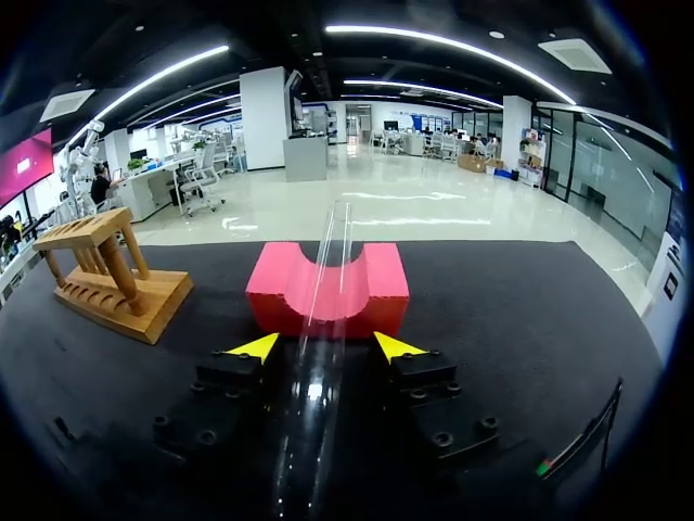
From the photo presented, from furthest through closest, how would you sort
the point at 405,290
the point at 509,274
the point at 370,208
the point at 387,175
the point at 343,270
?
the point at 387,175
the point at 370,208
the point at 509,274
the point at 343,270
the point at 405,290

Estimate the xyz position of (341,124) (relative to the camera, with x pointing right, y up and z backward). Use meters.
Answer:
(0.194, 3.227, -5.107)

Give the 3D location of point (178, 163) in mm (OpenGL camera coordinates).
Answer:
(-2196, 1274, -2530)

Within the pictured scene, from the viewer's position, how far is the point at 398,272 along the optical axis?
116mm

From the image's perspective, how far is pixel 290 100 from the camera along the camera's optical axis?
4041 mm

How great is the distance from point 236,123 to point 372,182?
12.518 ft

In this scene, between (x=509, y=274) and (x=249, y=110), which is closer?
(x=509, y=274)

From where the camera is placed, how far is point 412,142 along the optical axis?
5241 mm

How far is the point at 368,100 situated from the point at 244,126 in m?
3.165

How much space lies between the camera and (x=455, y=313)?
0.445ft

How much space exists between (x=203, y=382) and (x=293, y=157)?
3.703 meters

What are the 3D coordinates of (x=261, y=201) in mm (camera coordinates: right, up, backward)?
(-918, 667, -2808)

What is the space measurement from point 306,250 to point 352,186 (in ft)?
10.518

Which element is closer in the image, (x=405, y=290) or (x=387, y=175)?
(x=405, y=290)

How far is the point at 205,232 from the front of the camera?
82.96 inches

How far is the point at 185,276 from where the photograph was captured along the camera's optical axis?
15.6 cm

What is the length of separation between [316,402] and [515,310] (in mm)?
154

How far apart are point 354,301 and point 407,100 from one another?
653.1 centimetres

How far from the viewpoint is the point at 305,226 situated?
2.152 m

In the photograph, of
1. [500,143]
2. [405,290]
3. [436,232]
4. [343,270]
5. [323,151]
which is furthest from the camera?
[500,143]

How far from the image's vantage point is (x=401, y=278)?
0.112 m

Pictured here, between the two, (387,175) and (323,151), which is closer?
(323,151)

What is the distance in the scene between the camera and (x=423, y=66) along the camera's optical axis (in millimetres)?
3421
